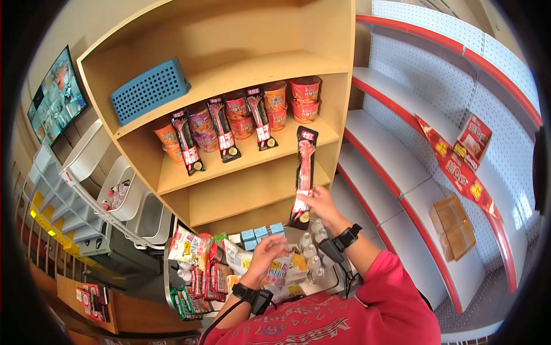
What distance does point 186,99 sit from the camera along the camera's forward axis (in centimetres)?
43.3

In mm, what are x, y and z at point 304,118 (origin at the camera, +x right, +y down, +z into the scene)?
(121, -241, 805)

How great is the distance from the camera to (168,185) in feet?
2.164

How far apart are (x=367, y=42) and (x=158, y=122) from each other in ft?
4.240

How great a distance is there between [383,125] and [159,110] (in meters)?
1.215

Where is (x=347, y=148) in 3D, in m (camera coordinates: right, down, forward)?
(0.488, -0.153, 1.191)

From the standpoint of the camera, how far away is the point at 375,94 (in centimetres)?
61.4

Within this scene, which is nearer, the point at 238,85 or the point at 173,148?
the point at 238,85

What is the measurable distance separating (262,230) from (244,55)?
76.5 centimetres

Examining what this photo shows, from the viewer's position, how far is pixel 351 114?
124.7cm

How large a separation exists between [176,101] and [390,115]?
114.2 centimetres

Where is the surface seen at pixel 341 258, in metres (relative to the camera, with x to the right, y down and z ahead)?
(0.145, 0.206, 0.353)

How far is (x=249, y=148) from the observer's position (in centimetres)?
72.7

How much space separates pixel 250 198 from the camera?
938 millimetres

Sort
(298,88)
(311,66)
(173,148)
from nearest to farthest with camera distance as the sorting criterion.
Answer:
(311,66) < (173,148) < (298,88)

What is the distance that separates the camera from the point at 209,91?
1.430ft

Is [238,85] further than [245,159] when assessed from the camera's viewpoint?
No

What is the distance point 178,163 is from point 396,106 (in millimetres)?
940

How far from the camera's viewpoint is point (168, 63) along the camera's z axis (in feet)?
1.238

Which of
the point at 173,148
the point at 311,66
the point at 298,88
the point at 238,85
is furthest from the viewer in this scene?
the point at 298,88

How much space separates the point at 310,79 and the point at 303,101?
0.357 feet

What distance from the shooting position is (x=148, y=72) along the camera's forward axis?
36.2cm
